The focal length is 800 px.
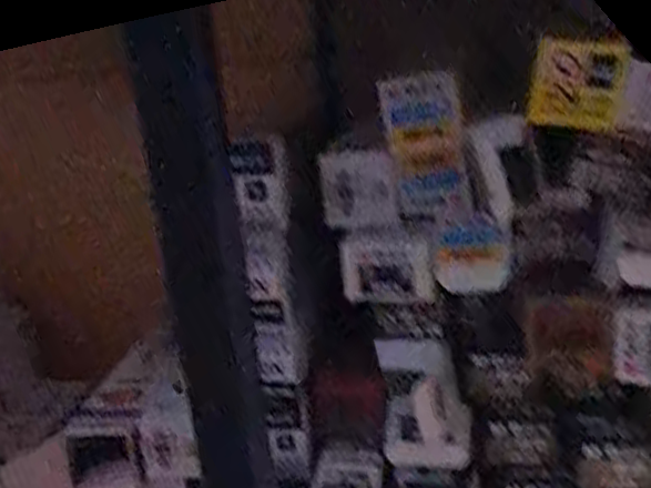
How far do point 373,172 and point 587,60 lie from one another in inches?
5.19

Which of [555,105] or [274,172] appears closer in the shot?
[555,105]

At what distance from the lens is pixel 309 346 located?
1.646ft

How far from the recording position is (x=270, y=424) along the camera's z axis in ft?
1.660

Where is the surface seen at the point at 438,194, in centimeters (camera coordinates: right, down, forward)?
(6.5, -2.8, 46.0)

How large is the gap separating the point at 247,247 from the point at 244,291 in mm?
30

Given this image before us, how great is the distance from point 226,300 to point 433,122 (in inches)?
6.08

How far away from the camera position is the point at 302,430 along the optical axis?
0.510 m

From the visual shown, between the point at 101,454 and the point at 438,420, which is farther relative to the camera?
the point at 101,454

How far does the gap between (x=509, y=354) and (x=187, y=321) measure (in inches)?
7.52

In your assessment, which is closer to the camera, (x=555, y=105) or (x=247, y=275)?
(x=555, y=105)

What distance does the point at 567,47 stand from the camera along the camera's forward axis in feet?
1.329

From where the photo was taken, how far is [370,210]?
464 millimetres

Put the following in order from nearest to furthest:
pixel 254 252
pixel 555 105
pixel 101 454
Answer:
pixel 555 105, pixel 254 252, pixel 101 454

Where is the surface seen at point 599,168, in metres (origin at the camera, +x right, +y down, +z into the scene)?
(0.154, -0.043, 0.448)

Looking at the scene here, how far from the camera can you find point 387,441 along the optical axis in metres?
0.490

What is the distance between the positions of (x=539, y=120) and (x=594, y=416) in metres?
0.173

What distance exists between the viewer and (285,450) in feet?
1.671

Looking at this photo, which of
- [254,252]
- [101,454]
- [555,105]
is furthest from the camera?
[101,454]

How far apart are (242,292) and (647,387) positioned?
230mm

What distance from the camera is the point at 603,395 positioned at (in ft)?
1.482

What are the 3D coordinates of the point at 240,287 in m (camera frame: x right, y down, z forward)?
(-0.049, 0.025, 0.462)

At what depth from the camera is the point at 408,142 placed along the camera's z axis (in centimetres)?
45.6
